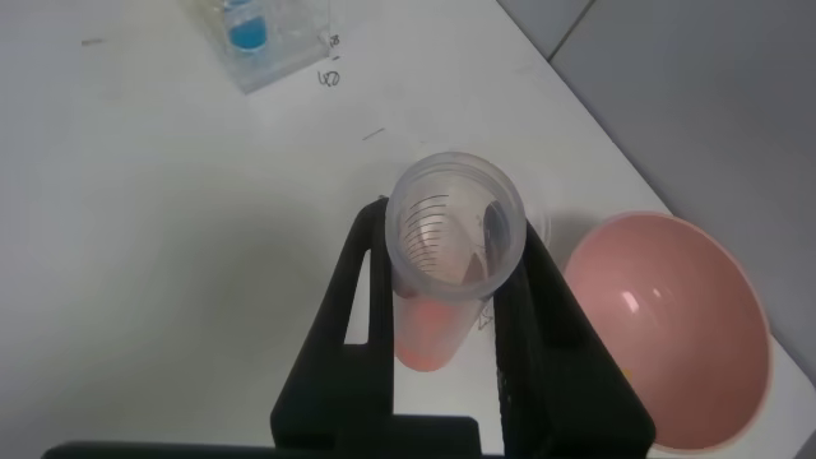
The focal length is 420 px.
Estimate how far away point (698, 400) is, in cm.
27.6
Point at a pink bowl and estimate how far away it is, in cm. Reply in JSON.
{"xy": [658, 282], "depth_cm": 31.7}
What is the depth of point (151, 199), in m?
0.294
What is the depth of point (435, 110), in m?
0.359
